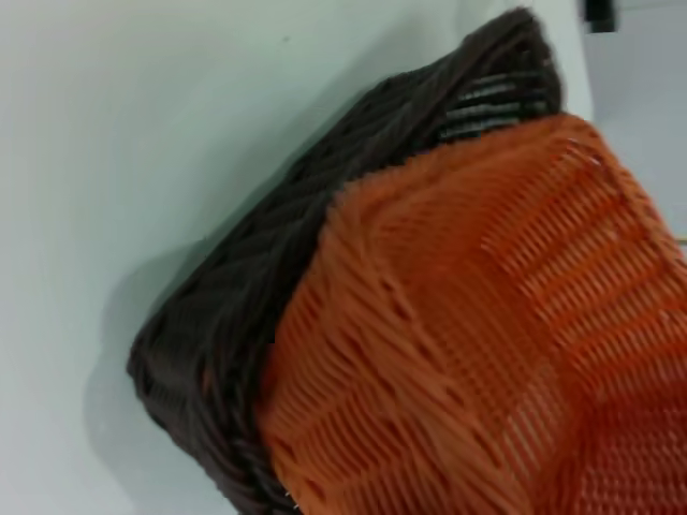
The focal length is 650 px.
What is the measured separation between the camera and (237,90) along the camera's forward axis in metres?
0.287

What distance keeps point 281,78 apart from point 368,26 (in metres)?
0.076

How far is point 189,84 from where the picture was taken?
26.6 centimetres

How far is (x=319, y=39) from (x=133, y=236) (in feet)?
0.455

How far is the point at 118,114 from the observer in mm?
243

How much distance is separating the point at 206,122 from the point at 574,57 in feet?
1.514

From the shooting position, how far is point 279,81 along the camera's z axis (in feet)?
1.002

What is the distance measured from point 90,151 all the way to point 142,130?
2.3cm

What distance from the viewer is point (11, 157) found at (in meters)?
0.215

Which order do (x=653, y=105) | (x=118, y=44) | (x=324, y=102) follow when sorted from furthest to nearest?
1. (x=653, y=105)
2. (x=324, y=102)
3. (x=118, y=44)

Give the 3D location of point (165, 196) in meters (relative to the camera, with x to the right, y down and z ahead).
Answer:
(-0.075, -0.025, 0.265)

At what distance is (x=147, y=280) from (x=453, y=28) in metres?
0.273

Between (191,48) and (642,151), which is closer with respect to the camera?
(191,48)

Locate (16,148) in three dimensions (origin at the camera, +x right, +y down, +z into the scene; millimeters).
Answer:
(-110, -36, 216)

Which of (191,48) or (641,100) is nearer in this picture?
(191,48)

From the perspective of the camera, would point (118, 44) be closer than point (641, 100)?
Yes

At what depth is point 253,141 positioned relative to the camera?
298mm

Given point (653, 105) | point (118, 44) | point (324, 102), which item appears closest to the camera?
point (118, 44)

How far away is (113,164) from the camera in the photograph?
9.64 inches

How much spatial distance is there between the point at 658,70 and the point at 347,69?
0.474 meters

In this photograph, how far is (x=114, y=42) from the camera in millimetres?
237

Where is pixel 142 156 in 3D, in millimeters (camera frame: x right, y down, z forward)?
(-81, -40, 254)

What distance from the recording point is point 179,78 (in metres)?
0.262
